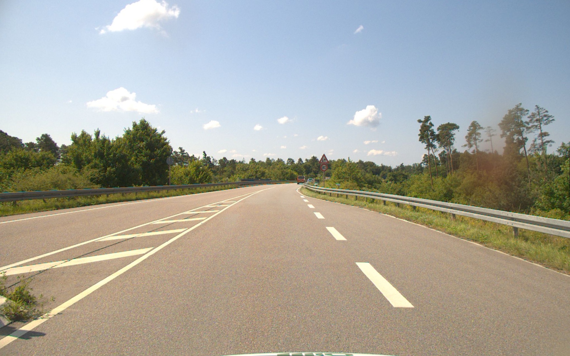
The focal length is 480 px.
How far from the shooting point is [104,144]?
3934cm

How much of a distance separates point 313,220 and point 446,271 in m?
8.92

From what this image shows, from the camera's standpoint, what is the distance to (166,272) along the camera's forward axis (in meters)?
7.51

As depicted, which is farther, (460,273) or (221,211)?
(221,211)

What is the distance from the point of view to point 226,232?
42.6ft

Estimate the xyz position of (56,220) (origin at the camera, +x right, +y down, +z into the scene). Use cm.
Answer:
(-741, 138, 1527)

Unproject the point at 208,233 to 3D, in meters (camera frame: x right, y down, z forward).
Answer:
(-2.11, 1.46, 12.46)

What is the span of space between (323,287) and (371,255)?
299 cm

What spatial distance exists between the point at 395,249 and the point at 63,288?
6619mm

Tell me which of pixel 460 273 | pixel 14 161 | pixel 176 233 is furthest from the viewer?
pixel 14 161

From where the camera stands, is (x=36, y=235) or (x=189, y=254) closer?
(x=189, y=254)

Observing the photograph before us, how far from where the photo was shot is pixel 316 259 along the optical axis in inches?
349

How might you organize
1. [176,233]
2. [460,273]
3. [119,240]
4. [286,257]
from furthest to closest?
[176,233]
[119,240]
[286,257]
[460,273]

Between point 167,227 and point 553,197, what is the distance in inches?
1333

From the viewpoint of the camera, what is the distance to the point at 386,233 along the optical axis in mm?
13236

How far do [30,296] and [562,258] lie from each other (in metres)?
8.59

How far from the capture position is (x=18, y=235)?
11.6 metres

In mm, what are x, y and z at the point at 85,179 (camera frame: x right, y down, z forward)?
(-14204, 296, 33380)

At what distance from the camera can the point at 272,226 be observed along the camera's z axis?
1472cm

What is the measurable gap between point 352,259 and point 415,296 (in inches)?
104

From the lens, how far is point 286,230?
13615mm

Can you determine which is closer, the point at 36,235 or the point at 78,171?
the point at 36,235

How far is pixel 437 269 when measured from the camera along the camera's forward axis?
26.8 ft
